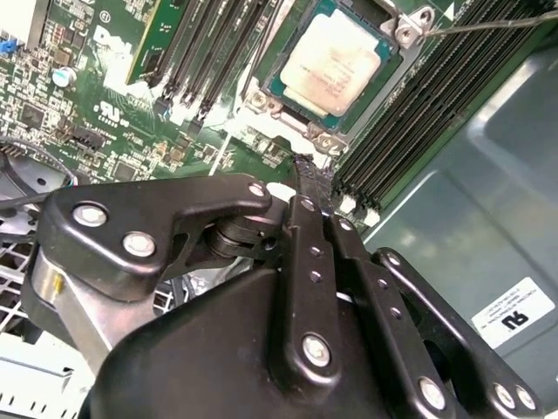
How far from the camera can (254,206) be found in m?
0.111

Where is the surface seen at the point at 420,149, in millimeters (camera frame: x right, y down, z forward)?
(89, -36, 215)

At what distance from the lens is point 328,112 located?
19.5 cm

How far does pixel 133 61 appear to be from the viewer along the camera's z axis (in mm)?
155

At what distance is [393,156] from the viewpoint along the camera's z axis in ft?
0.708

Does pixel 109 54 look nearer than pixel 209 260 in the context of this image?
No

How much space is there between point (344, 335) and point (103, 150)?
7.59 inches

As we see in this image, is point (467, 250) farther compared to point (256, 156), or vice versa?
point (256, 156)

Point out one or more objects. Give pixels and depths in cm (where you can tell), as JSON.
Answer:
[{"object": "cpu", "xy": [336, 64], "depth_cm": 18.1}, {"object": "thin lever", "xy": [488, 24]}, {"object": "socket", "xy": [323, 139], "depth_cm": 20.6}]

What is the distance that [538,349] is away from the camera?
0.125 meters

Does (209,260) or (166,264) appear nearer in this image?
(166,264)

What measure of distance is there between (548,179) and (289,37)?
13.9cm

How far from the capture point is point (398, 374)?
2.65 inches

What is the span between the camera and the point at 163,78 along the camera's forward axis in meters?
0.185

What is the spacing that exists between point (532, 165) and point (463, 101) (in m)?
0.057

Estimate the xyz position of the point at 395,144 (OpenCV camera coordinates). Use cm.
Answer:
(7.3, -3.9, 21.5)

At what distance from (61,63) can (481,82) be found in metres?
0.230

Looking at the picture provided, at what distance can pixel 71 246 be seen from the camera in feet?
0.212
